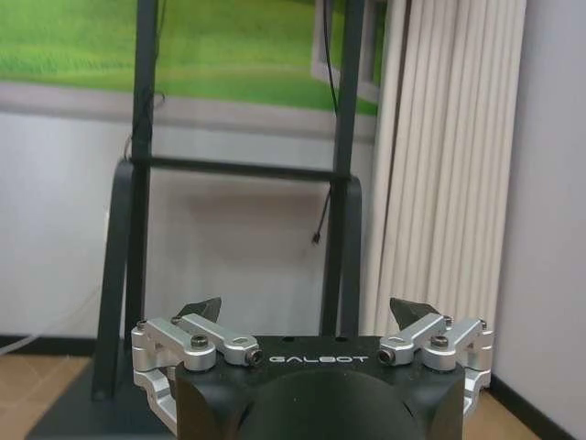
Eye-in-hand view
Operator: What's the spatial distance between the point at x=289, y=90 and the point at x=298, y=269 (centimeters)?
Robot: 52.7 cm
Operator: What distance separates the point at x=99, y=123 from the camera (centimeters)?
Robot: 99.5 cm
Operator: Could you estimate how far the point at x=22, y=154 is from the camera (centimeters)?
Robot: 98.8 cm
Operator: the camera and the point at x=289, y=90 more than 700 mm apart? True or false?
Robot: true
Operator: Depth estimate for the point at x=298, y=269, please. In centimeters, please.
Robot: 108.6 cm
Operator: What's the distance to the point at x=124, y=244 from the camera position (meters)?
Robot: 0.762 m
